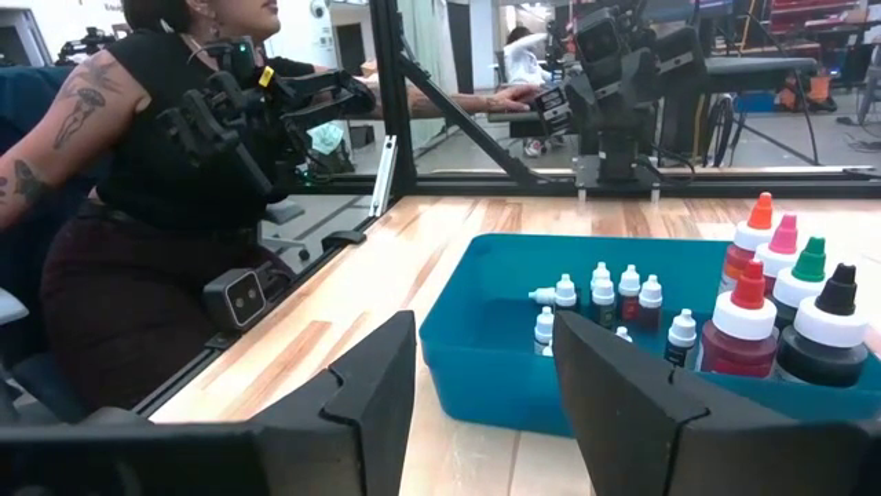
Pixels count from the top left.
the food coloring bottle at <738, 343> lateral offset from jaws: 14.7 cm to the right.
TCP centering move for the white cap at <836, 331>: 18.6 cm to the right, 6.0 cm down.
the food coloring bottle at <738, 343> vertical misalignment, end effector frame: 7.4 cm down.
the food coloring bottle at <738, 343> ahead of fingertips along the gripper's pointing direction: 10.8 cm.
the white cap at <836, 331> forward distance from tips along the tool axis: 9.7 cm.
